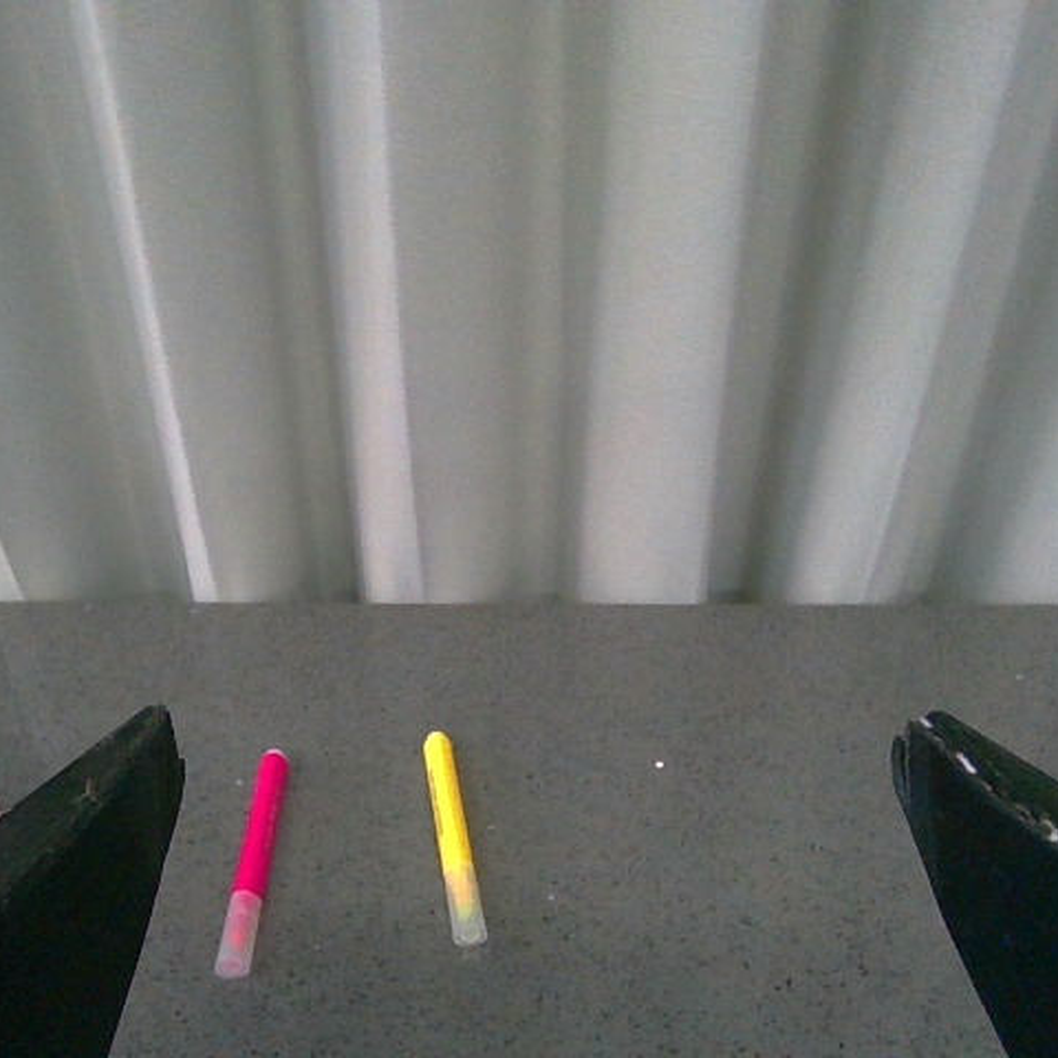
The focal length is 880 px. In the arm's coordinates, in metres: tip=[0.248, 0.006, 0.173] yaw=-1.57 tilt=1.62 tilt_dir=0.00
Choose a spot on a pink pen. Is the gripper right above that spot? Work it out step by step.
Pink pen: pixel (254, 869)
Going straight down, the gripper lands: below the picture
Gap right in the picture ≈ -0.113 m
Gap up in the picture ≈ 0.227 m
Picture right, in the arm's axes = (cos(yaw), sin(yaw)) = (cos(-1.57), sin(-1.57)) = (0.001, -1.000)
Picture up, in the arm's axes = (-sin(yaw), cos(yaw)) = (1.000, 0.001)
Move = gap right × picture right + gap up × picture up = -0.113 × (0.001, -1.000) + 0.227 × (1.000, 0.001) = (0.227, 0.113) m
Target = tip + move = (0.248, 0.006) + (0.227, 0.113) = (0.475, 0.119) m
Length of the move = √(0.227² + 0.113²) = 0.254 m
Lined up (within 0.02 m)? 0.254 ≥ 0.02, so no
